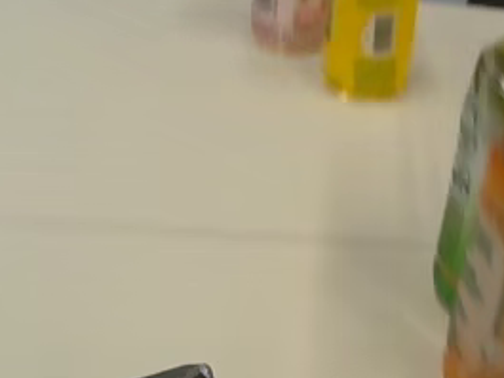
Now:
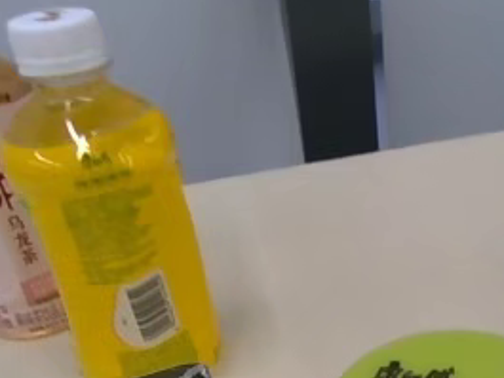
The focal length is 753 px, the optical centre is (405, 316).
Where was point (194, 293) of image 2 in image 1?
[407, 35]
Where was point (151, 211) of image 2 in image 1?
out of view
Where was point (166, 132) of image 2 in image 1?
out of view
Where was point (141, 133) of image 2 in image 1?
out of view
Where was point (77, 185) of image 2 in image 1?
out of view
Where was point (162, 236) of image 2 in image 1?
out of view
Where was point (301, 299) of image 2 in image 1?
[457, 74]
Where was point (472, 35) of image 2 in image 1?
out of view
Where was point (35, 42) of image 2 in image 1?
out of view
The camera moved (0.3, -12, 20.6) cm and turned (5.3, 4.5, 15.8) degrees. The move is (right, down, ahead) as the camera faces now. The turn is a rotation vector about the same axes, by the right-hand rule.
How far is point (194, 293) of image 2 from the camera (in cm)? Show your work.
Match in image 1: (407, 35)
Lens distortion: small
Without the rotation = (407, 35) rotated by (-5.3, -4.5, -15.8) degrees = (284, 127)
Shift in y = 127 − 293 = -166 px
Pixels from centre = 127 − 316 = -189 px
Depth = (focal length × move down − pixels from centre × move ahead) / shift = (753 × (-12) − (-189) × 20.6) / (-166) = (-9036 − (-3893.4)) / (-166) = -5142.6 / (-166) = 31.0 cm
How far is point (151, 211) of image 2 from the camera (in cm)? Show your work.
Match in image 1: out of view, so can't triangulate
Depth ≈ 27.4 cm
